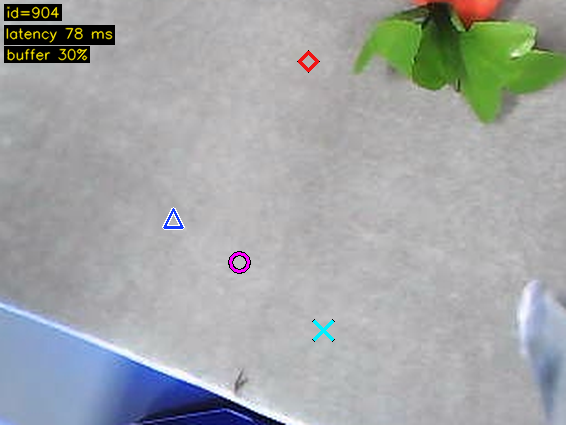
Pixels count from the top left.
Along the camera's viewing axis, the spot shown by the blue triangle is 15.3 inches out.
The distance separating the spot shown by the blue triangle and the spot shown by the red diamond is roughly 3.9 inches.
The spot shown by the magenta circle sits 14.7 inches from the camera.
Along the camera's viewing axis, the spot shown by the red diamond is 15.2 inches out.
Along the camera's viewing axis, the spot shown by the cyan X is 14.0 inches out.
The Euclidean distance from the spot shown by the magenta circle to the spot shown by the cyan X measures 1.9 inches.
